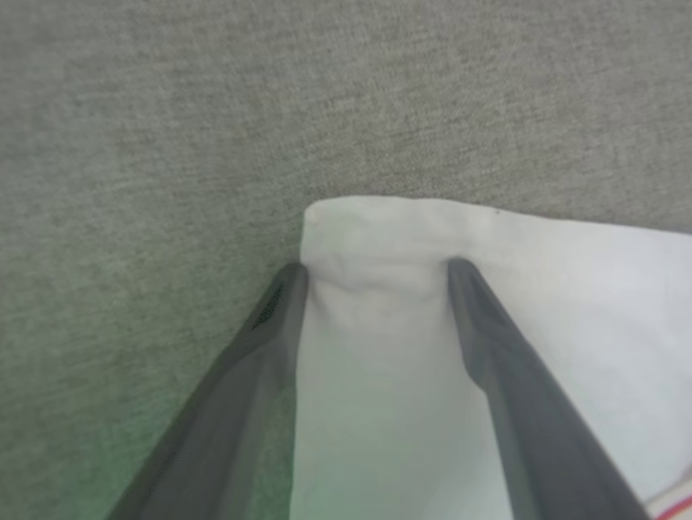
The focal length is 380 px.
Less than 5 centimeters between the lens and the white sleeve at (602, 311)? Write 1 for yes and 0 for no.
0
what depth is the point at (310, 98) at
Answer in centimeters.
8.9 centimeters, roughly.
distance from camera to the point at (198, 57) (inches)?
Maybe 3.5 inches.
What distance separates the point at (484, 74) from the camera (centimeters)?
It's about 9.1 centimeters away.
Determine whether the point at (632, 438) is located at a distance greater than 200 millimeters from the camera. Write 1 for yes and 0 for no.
0
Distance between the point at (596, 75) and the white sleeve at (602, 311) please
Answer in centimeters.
About 6.5 centimeters, straight-line.
